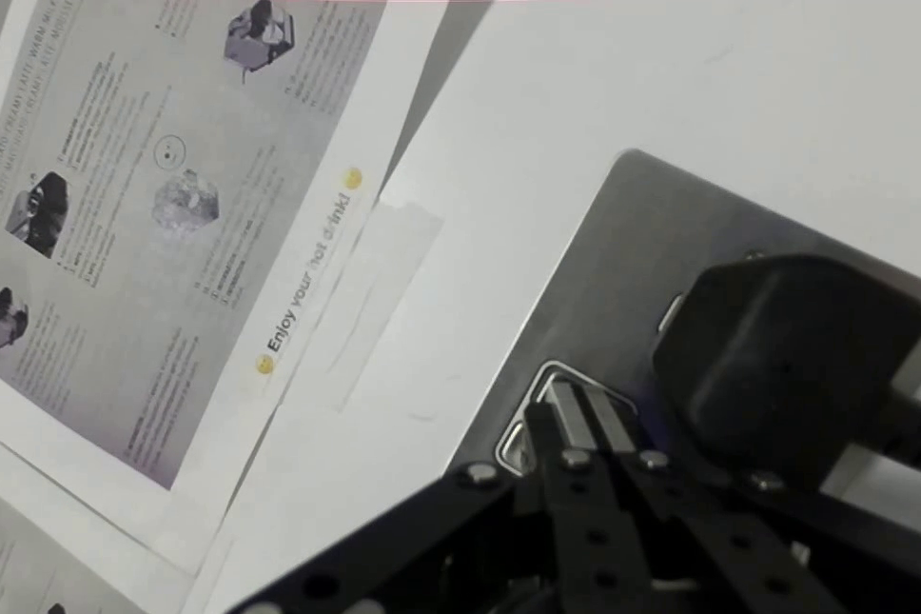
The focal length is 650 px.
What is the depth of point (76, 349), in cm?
22.2
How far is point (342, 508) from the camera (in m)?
0.199
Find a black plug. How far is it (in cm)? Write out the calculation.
Location: (791, 336)
Edge pixels: (724, 466), (831, 259)
Span in pixels = √((831 − 724)² + (466 − 259)²) = 233 px
Physical span ≈ 4.8 cm
Depth = focal length × physical span ÷ span in pixels = 650 × 4.8 ÷ 233 = 13.4 cm
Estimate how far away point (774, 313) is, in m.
0.136
